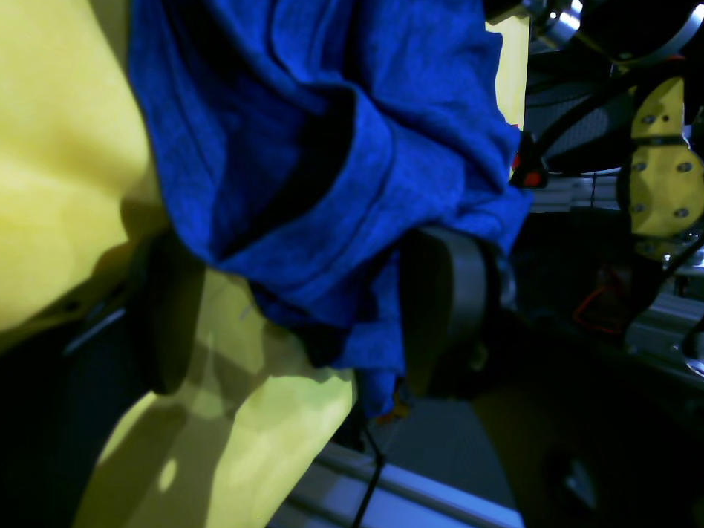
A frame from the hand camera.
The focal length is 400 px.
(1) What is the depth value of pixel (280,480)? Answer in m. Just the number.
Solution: 0.146
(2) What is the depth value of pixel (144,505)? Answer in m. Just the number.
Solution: 0.101
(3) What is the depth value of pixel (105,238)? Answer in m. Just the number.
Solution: 0.081
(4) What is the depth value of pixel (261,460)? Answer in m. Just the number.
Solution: 0.137
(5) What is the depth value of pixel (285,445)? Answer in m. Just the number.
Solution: 0.145
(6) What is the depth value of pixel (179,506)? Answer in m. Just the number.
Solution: 0.111
